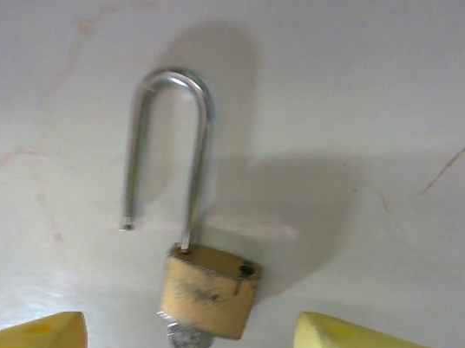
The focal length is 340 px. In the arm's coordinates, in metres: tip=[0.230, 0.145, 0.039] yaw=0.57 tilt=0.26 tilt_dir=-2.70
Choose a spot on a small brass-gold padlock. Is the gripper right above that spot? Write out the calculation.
Small brass-gold padlock: at (210, 290)
Spot straight below the gripper: (204, 294)
Error right in the image ≈ 0.002 m
Error up in the image ≈ 0.002 m
Image right, in the arm's axes = (cos(yaw), sin(yaw)) = (cos(0.57), sin(0.57)) = (0.842, 0.540)
Image up, in the arm's axes = (-sin(yaw), cos(yaw)) = (-0.540, 0.842)
Move = error right × image right + error up × image up = 0.002 × (0.842, 0.540) + 0.002 × (-0.540, 0.842) = (0.001, 0.003) m
Target = tip + move = (0.230, 0.145) + (0.001, 0.003) = (0.231, 0.148) m
Length of the move = √(0.001² + 0.003²) = 0.003 m
Lined up (within 0.02 m)? 0.003 < 0.02, so yes
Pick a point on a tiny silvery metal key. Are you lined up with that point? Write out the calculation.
Tiny silvery metal key: at (186, 340)
Spot straight below the gripper: (204, 294)
Error right in the image ≈ -0.007 m
Error up in the image ≈ -0.029 m
Image right, in the arm's axes = (cos(yaw), sin(yaw)) = (cos(0.57), sin(0.57)) = (0.842, 0.540)
Image up, in the arm's axes = (-sin(yaw), cos(yaw)) = (-0.540, 0.842)
Move = error right × image right + error up × image up = -0.007 × (0.842, 0.540) + (-0.029) × (-0.540, 0.842) = (0.010, -0.028) m
Target = tip + move = (0.230, 0.145) + (0.010, -0.028) = (0.240, 0.117) m
Length of the move = √(0.010² + (-0.028)²) = 0.030 m
Lined up (within 0.02 m)? 0.030 ≥ 0.02, so no
